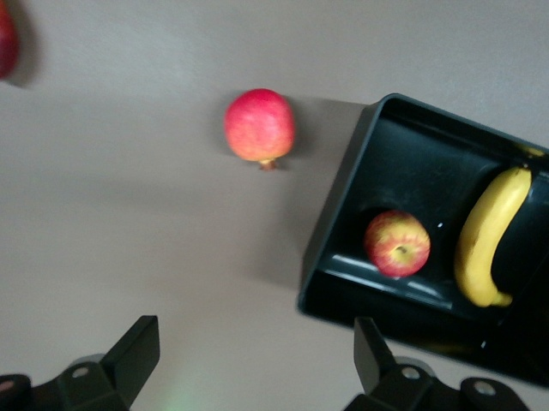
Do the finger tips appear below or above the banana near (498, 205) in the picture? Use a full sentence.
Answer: The finger tips appear below the banana near (498, 205) in the picture.
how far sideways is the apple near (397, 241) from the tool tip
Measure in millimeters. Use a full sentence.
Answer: The left-right offset of the apple near (397, 241) with respect to the end effector is 143 millimeters to the right.
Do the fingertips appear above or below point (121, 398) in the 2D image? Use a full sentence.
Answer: The fingertips appear above point (121, 398) in the 2D image.
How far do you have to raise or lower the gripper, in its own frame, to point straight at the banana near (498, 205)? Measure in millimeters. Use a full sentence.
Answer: The up/down move of the end effector in its own frame that lines it up with the banana near (498, 205) is 48 millimeters up.
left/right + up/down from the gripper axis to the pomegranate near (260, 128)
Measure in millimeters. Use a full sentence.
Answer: To line the gripper up with the pomegranate near (260, 128) in its own frame, it should move 7 millimeters to the left and 127 millimeters up.
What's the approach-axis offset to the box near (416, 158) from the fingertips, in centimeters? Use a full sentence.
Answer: The approach-axis offset between the TCP and the box near (416, 158) is 25.1 centimeters.
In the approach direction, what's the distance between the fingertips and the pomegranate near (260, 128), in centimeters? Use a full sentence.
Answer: Ignoring sideways offset, the pomegranate near (260, 128) is ahead of the fingertips along the gripper's axis by 17.9 centimeters.
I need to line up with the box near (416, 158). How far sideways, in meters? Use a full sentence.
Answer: I need to move sideways to line up with the box near (416, 158), and the move is 0.180 meters to the right.
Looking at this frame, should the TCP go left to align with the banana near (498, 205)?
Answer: No.
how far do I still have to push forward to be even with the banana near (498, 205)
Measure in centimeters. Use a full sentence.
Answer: Along the tool axis, the banana near (498, 205) sits beyond the tool tip by 22.4 centimeters.
